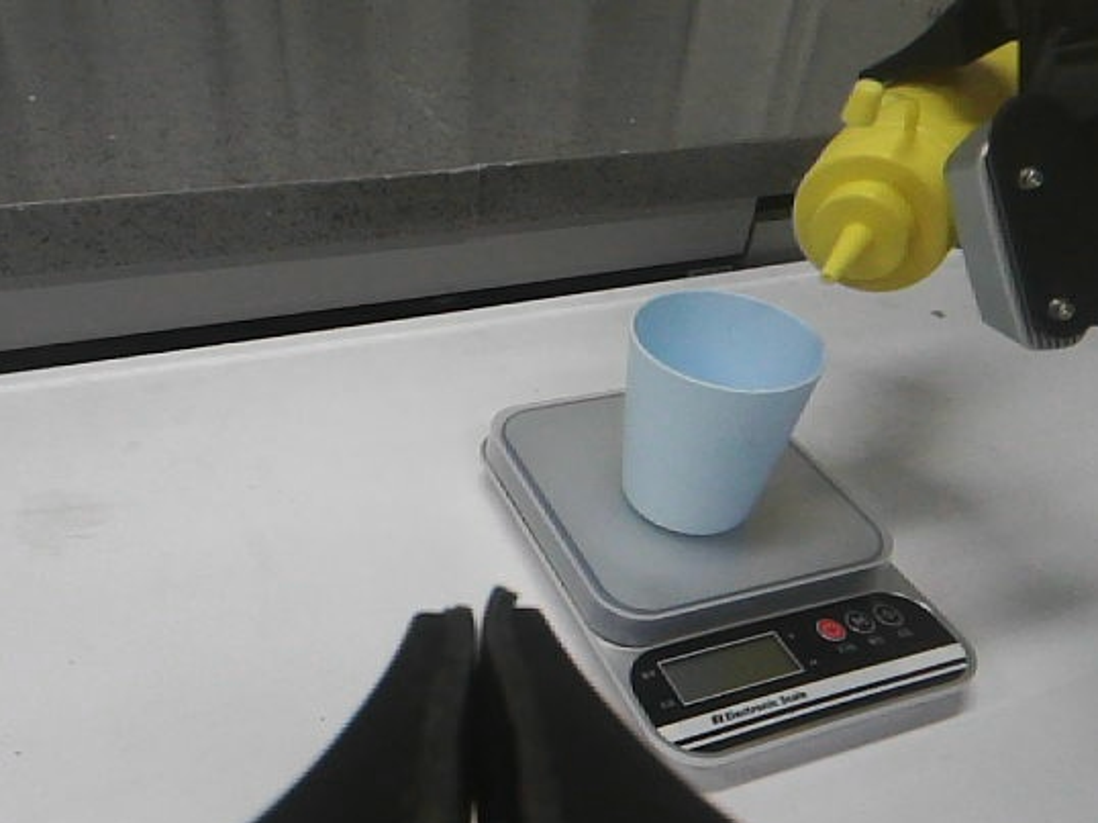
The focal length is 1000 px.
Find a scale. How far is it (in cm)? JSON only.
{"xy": [766, 644], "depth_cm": 39.7}
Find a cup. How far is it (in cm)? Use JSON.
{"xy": [715, 458], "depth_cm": 38.7}
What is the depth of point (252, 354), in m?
0.58
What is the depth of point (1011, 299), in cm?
31.4
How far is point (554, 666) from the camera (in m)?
0.10
